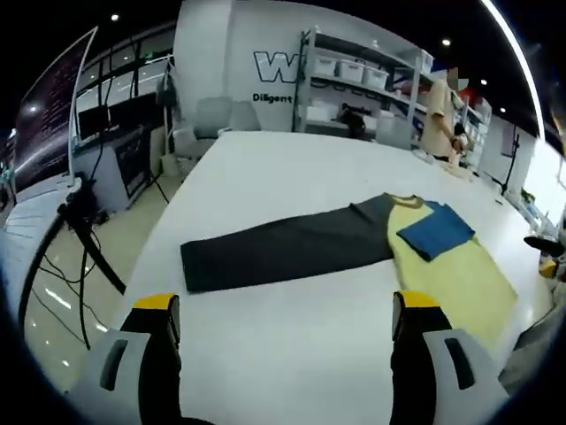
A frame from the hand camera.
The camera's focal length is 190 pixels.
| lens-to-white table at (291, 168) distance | 1.7 feet |
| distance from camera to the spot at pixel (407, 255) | 0.9 feet |
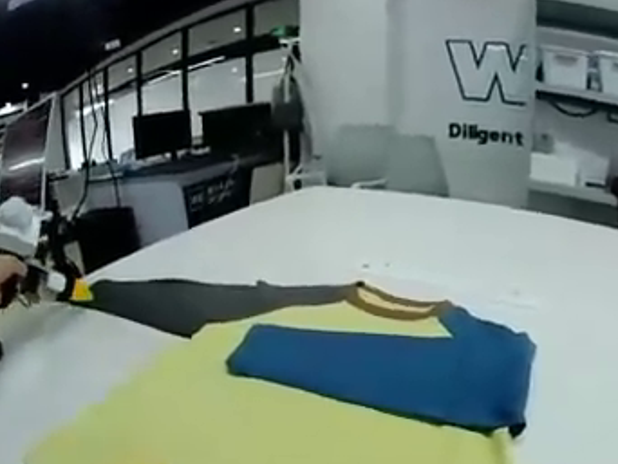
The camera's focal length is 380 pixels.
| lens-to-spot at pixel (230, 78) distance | 12.7 feet |
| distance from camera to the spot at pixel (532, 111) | 5.5 feet |
